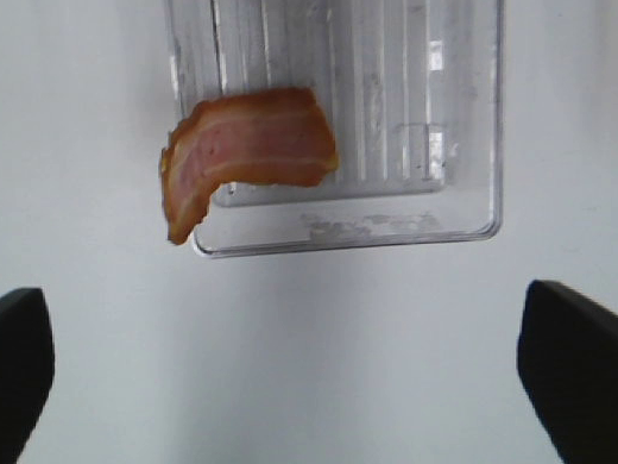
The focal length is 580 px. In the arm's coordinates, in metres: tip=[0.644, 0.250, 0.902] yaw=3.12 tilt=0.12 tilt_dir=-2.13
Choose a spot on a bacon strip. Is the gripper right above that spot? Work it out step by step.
Bacon strip: at (270, 137)
Going straight down, the gripper lands at: (257, 148)
Error right in the picture ≈ 0.006 m
Error up in the picture ≈ 0.005 m
Picture right, in the arm's axes = (cos(yaw), sin(yaw)) = (cos(3.12), sin(3.12)) = (-1.000, 0.022)
Picture up, in the arm's axes = (-sin(yaw), cos(yaw)) = (-0.022, -1.000)
Move = error right * picture right + error up * picture up = 0.006 * (-1.000, 0.022) + 0.005 * (-0.022, -1.000) = (-0.006, -0.005) m
Goal = tip + move = (0.644, 0.250) + (-0.006, -0.005) = (0.638, 0.245) m
Length of the move = sqrt((-0.006)^2 + (-0.005)^2) = 0.008 m
Lined up (within 0.02 m)? 0.008 < 0.02, so yes
